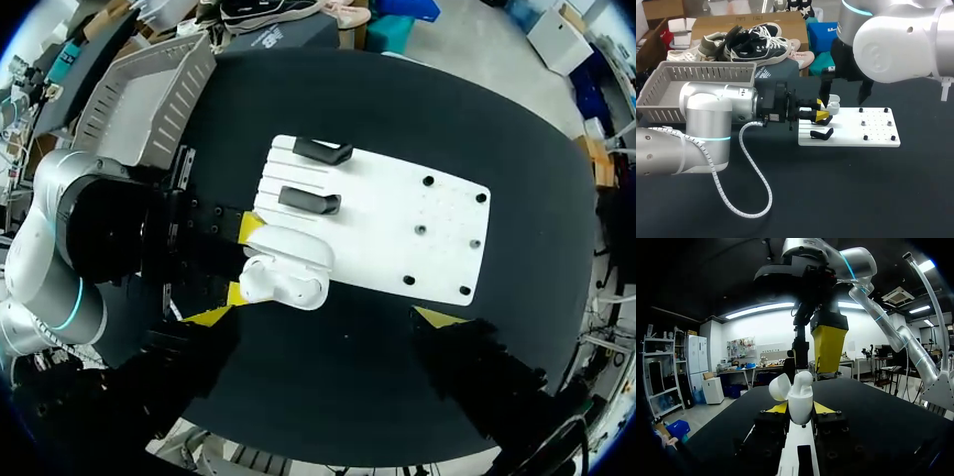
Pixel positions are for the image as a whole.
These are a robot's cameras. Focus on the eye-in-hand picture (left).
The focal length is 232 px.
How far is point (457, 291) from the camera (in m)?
0.249
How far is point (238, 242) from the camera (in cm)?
13.6
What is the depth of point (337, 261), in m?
0.264
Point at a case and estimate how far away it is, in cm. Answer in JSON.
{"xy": [287, 272], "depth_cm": 12.3}
